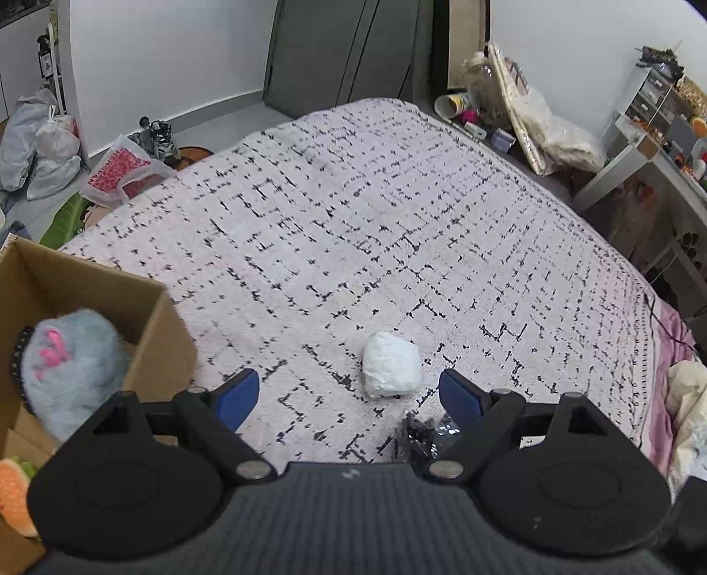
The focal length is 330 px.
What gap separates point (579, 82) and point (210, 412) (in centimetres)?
110.2

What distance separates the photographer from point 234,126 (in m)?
1.228

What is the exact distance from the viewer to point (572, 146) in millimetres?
571

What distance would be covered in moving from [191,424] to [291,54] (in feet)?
5.123

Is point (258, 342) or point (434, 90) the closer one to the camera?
point (258, 342)

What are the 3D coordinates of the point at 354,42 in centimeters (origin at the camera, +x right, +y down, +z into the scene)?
(1.5, -95.7, 98.2)

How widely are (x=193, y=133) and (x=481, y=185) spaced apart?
1.205m

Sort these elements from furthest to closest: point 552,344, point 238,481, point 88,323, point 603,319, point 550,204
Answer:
point 550,204, point 603,319, point 552,344, point 88,323, point 238,481

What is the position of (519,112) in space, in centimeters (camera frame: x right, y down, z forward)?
(38.7, -41.5, 59.3)

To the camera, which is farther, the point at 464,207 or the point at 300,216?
the point at 464,207

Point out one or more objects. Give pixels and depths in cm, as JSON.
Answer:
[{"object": "red-white bag", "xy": [121, 177], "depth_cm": 77.6}, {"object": "desk", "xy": [611, 175], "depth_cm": 48.4}, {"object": "patterned bedspread", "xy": [375, 212], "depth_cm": 35.3}, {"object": "blue-grey plush toy", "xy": [73, 366], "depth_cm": 13.4}, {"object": "cardboard box", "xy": [146, 336], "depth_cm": 13.4}]

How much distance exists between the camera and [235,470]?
58mm

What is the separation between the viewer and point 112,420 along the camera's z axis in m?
0.071

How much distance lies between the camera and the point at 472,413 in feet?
0.336

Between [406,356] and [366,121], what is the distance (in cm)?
41.5

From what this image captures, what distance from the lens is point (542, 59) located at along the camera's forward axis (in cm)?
65.8

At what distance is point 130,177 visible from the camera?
773mm

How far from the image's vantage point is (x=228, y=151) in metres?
0.368
